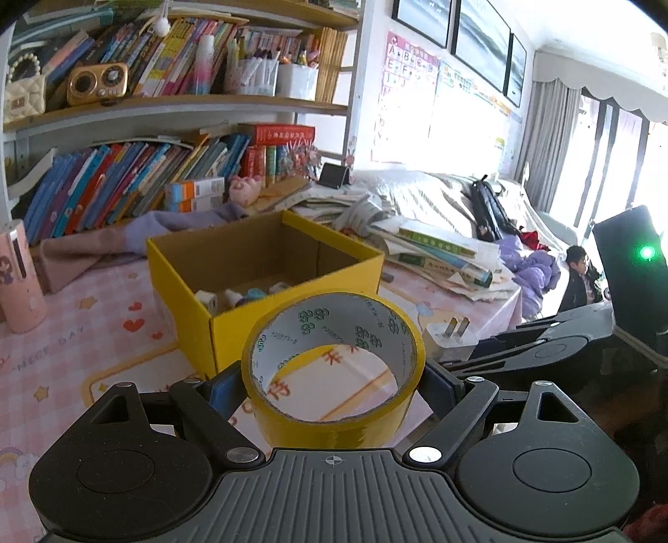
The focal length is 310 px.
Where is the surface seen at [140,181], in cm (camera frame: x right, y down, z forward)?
(-46.4, -25.3, 60.6)

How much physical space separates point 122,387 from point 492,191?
2.174 metres

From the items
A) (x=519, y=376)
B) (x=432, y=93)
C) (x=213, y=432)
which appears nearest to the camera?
(x=213, y=432)

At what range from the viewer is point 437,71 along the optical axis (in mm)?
1422

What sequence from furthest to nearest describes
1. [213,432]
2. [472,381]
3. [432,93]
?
1. [432,93]
2. [472,381]
3. [213,432]

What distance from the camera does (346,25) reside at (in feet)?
2.317

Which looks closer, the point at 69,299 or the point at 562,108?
the point at 69,299

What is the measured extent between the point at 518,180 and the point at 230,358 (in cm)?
386.9

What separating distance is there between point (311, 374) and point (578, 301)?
2.583 metres

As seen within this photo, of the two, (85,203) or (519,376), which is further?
(85,203)

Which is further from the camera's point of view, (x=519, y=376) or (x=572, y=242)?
(x=572, y=242)

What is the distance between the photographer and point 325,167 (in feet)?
2.832

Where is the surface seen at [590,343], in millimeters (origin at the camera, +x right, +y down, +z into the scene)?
(122, 26, 111)

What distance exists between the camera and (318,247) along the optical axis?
1.555 ft

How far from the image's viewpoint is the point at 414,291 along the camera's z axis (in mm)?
567

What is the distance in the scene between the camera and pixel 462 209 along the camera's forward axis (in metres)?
1.632

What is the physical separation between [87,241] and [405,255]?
655 millimetres

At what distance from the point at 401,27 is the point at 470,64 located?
0.784 m

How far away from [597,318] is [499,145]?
118.67 inches

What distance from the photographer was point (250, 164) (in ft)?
2.590

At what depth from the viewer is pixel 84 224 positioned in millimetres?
540

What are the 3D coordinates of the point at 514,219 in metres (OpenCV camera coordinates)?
(1.317, -0.505, 1.995)

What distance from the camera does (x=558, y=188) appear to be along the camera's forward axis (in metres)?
2.889
